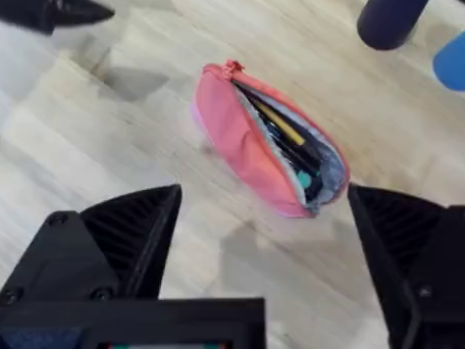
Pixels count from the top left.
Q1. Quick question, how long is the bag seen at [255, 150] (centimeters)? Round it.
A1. Maybe 22 centimeters.

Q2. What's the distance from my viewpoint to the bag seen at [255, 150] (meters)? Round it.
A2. I'd estimate 0.44 meters.

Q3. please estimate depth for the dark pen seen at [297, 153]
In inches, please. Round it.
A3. Close to 19 inches.

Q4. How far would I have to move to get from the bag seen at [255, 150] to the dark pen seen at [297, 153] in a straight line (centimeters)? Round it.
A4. About 6 centimeters.

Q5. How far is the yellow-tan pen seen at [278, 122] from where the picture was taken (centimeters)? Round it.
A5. Somewhere near 46 centimeters.

